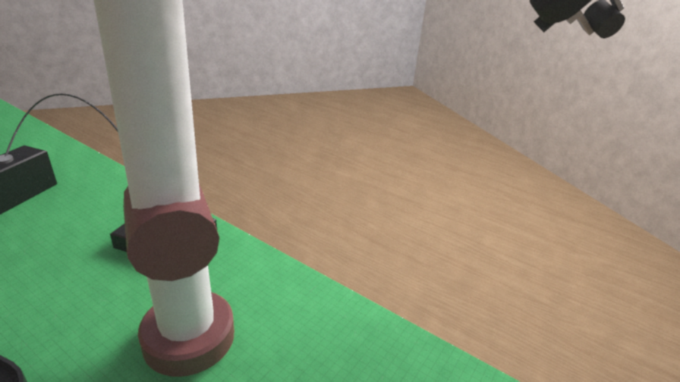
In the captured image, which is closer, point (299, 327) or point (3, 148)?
point (299, 327)

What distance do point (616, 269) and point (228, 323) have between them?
1958 mm

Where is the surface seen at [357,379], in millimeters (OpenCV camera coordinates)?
(20, 212, 484)

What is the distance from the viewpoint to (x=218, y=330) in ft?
1.593

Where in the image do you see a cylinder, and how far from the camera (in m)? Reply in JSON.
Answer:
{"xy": [604, 19], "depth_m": 0.525}

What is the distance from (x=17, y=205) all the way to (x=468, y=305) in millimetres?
1453

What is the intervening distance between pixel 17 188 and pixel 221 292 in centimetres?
41.8

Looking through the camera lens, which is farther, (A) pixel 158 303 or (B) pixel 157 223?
(A) pixel 158 303

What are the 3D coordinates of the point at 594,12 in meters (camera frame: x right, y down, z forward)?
(0.318, -0.223, 0.538)

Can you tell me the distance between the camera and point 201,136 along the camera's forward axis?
109.57 inches

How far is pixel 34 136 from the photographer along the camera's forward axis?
3.079 feet

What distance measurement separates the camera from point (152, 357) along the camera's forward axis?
45.8 centimetres

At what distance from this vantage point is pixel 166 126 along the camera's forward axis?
34.7cm

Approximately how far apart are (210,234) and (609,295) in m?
1.861

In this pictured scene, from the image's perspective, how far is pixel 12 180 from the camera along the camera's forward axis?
0.700 metres

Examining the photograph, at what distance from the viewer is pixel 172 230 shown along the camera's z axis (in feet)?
1.251

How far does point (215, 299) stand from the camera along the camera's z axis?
1.725 ft
